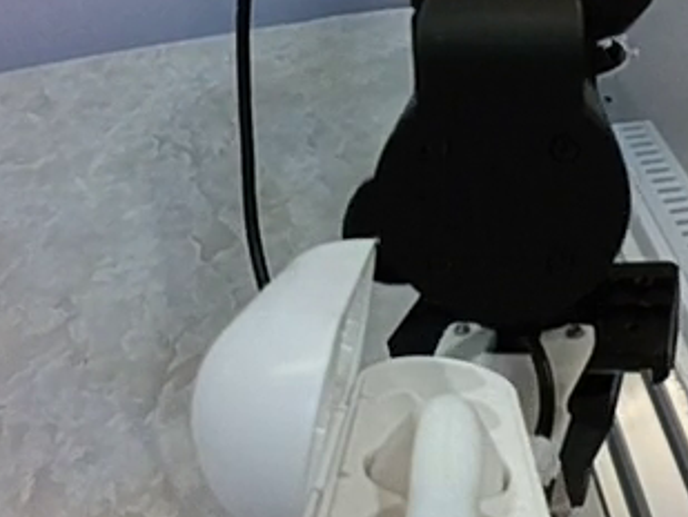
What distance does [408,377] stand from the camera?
0.319 ft

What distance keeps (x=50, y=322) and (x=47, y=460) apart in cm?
10.8

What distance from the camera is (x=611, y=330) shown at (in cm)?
24.0

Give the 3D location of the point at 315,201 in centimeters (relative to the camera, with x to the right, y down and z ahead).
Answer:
(-2.0, -3.8, 51.5)

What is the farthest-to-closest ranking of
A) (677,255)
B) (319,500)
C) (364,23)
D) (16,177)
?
(364,23), (16,177), (677,255), (319,500)

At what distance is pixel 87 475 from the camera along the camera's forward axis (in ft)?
1.220

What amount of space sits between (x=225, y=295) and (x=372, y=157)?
158 millimetres

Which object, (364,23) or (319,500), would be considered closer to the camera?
(319,500)

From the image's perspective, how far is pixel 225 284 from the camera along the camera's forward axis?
1.533ft

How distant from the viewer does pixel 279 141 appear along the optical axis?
1.896ft

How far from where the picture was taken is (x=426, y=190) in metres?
0.163

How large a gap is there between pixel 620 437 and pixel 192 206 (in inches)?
12.99

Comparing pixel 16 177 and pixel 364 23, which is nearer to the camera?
pixel 16 177

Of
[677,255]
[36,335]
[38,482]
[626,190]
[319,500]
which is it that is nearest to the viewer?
[319,500]

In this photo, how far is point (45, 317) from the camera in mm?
464

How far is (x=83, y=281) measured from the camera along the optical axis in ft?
1.599

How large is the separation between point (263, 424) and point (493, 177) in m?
0.099

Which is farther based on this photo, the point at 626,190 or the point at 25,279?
the point at 25,279

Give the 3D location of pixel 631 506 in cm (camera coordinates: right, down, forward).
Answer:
(12.6, 11.5, 31.4)

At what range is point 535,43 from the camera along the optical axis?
0.472 feet

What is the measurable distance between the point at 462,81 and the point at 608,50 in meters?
0.515

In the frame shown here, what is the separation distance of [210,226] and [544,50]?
39.1cm

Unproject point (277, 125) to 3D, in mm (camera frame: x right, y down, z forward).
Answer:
(-54, -105, 596)
